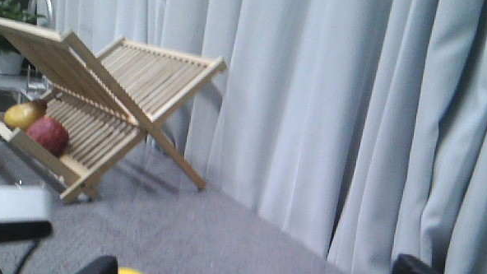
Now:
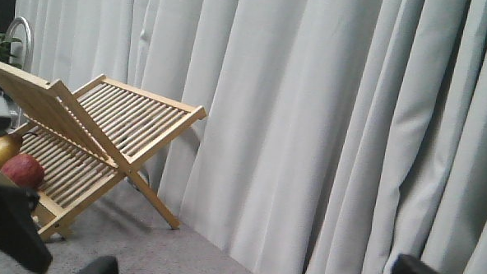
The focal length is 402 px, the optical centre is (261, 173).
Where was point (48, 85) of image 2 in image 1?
[60, 38]
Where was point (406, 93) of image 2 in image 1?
[444, 14]
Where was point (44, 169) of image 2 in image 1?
[68, 133]
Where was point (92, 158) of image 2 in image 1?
[114, 118]
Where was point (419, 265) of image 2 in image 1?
on the gripper
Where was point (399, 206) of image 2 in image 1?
[438, 143]
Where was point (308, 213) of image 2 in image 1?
[337, 162]
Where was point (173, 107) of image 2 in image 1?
[192, 62]
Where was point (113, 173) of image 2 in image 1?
[136, 131]
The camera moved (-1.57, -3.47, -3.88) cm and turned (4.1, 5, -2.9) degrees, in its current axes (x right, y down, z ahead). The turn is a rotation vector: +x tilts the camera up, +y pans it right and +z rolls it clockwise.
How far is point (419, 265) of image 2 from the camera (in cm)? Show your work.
Same point in image 1: it moves with the camera, so can't triangulate
Estimated depth ≈ 10.6 cm
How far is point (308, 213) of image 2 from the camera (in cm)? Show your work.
Same point in image 1: (337, 162)
Lens distortion: small
Corrected for the turn = (337, 162) rotated by (-4.1, -5, 2.9) degrees = (301, 194)
Disparity in y = 194 - 213 = -19 px
Pixels from centre = 194 - 173 = 21 px
Depth = (focal length × move down - pixels from centre × move ahead) / disparity = (402 × (-3.47) - 21 × (-3.88)) / (-19) = (-1394.94 - (-81.48)) / (-19) = -1313.46 / (-19) = 69.1 cm
